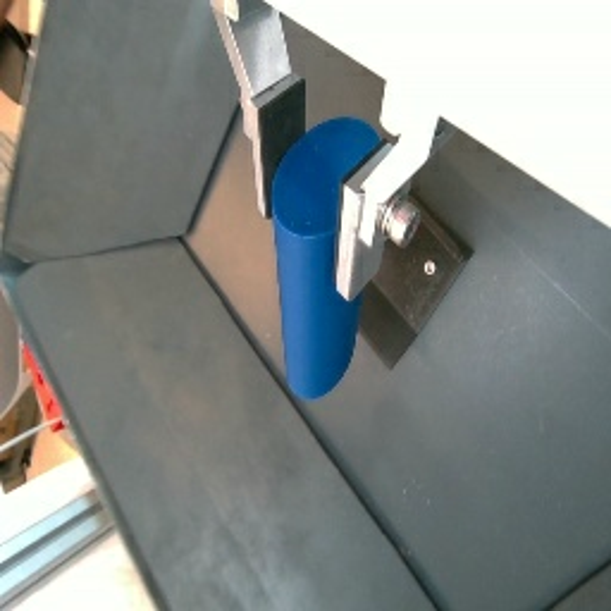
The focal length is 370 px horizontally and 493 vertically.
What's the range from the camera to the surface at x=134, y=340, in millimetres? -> 464
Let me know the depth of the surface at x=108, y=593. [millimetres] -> 430
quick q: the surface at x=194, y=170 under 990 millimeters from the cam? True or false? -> True
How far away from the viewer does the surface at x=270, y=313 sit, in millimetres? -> 456
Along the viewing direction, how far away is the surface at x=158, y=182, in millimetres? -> 473
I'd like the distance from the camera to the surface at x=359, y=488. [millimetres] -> 417
